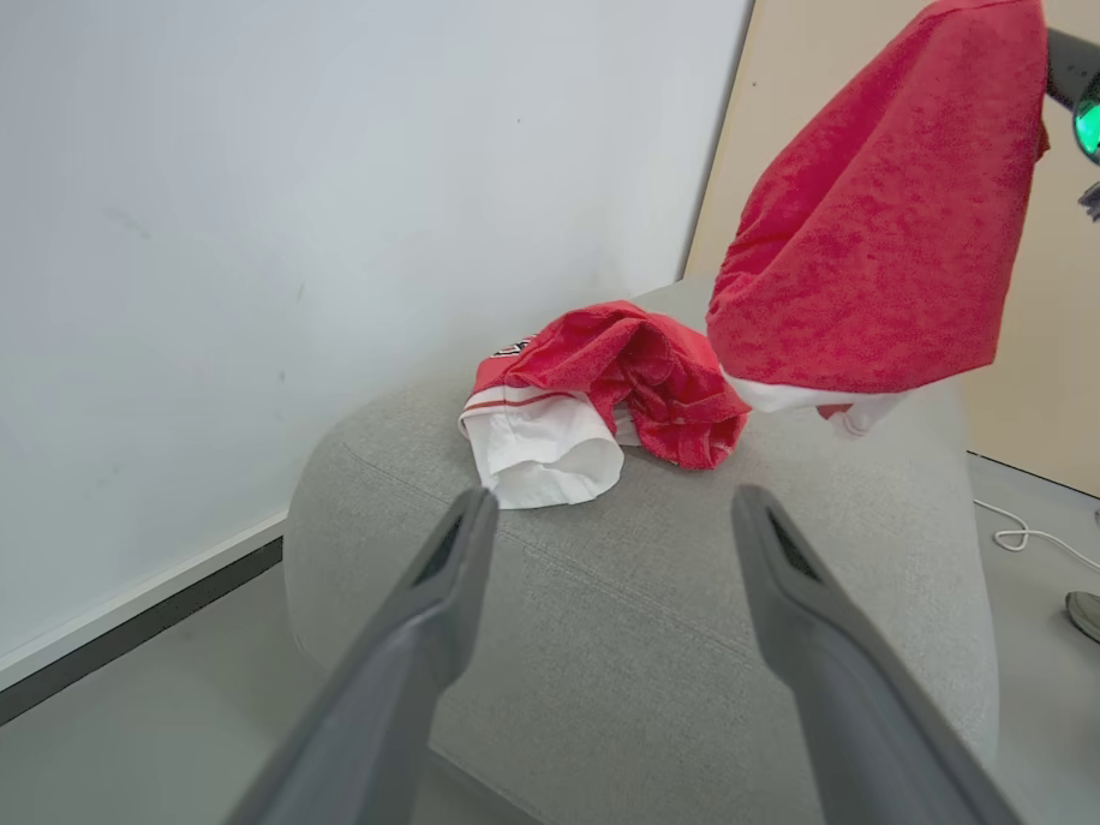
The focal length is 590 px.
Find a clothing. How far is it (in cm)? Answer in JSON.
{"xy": [611, 382], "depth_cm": 42.8}
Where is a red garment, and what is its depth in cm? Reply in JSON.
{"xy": [862, 284], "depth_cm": 26.9}
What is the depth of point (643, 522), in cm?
40.9
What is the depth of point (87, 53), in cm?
39.6
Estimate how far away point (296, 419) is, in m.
0.695
